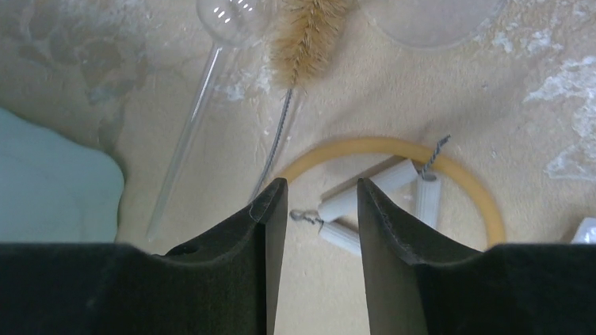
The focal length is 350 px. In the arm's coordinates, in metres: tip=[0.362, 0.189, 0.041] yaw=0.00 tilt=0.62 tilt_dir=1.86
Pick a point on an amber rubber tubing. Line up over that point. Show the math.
Amber rubber tubing: pixel (367, 145)
Going straight down, the gripper lands at: (334, 163)
Offset right in the picture ≈ 0.017 m
Offset up in the picture ≈ 0.011 m
Picture right, in the arm's axes = (cos(yaw), sin(yaw)) = (cos(0.00), sin(0.00)) = (1.000, 0.000)
Picture up, in the arm's axes = (-sin(yaw), cos(yaw)) = (0.000, 1.000)
Move = offset right × picture right + offset up × picture up = 0.017 × (1.000, 0.000) + 0.011 × (0.000, 1.000) = (0.017, 0.011) m
Target = tip + move = (0.362, 0.189) + (0.017, 0.011) = (0.379, 0.200) m
Length of the move = √(0.017² + 0.011²) = 0.02025 m
Lined up to begin with (within 0.02 m)? 0.02025 ≥ 0.02, so no
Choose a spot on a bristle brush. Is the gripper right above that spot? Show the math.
Bristle brush: pixel (318, 2)
Going straight down, the gripper lands at: (334, 163)
Offset right in the picture ≈ -0.006 m
Offset up in the picture ≈ 0.076 m
Picture right, in the arm's axes = (cos(yaw), sin(yaw)) = (cos(0.00), sin(0.00)) = (1.000, 0.000)
Picture up, in the arm's axes = (-sin(yaw), cos(yaw)) = (0.000, 1.000)
Move = offset right × picture right + offset up × picture up = -0.006 × (1.000, 0.000) + 0.076 × (0.000, 1.000) = (-0.006, 0.076) m
Target = tip + move = (0.362, 0.189) + (-0.006, 0.076) = (0.356, 0.265) m
Length of the move = √((-0.006)² + 0.076²) = 0.076 m
Lined up (within 0.02 m)? 0.076 ≥ 0.02, so no
